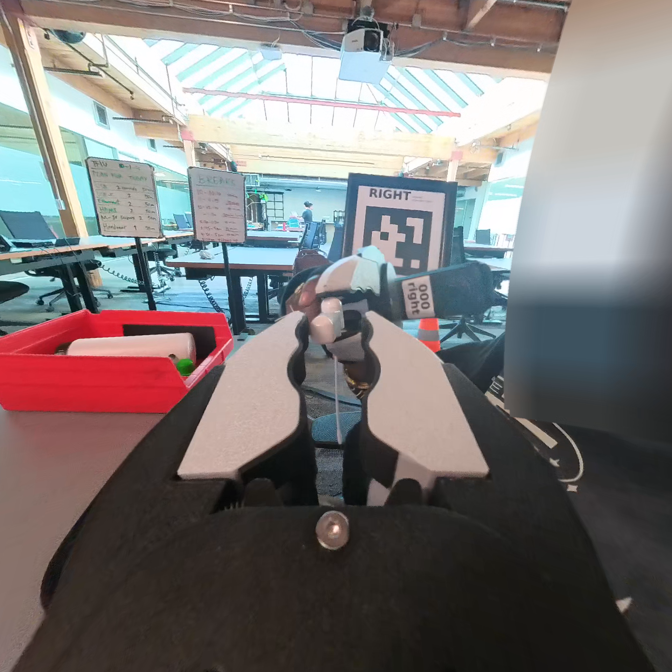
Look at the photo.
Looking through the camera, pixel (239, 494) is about 6.4 cm away.
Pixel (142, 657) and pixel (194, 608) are 0.7 cm apart.
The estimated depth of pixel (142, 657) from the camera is 3.7 cm.
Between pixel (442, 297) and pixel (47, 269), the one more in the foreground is pixel (442, 297).
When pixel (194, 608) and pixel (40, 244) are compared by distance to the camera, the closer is pixel (194, 608).
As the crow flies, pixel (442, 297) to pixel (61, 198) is 516.4 cm.
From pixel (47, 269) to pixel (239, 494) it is 395.6 cm.
